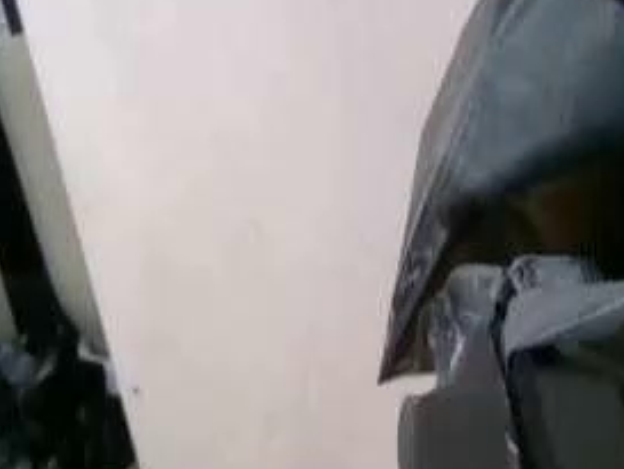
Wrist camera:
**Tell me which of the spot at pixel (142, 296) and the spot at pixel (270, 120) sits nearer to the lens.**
Between the spot at pixel (270, 120) and the spot at pixel (142, 296), the nearer to the camera turns out to be the spot at pixel (270, 120).

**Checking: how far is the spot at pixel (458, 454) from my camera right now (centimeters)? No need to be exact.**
Judging by eye, the spot at pixel (458, 454) is 10cm from the camera.

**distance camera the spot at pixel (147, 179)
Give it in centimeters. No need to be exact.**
The spot at pixel (147, 179) is at a depth of 73cm.

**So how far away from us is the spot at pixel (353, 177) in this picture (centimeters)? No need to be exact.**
In this image, the depth of the spot at pixel (353, 177) is roughly 56cm.

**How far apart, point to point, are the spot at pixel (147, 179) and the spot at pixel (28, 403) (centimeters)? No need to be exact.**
As the crow flies, the spot at pixel (147, 179) to the spot at pixel (28, 403) is 53cm.

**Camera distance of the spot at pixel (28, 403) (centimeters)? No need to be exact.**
Measured from the camera, the spot at pixel (28, 403) is 114cm away.

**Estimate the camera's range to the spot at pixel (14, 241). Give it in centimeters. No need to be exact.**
The spot at pixel (14, 241) is at a depth of 130cm.

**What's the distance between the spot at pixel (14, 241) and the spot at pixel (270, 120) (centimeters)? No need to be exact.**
The 3D distance between the spot at pixel (14, 241) and the spot at pixel (270, 120) comes to 82cm.

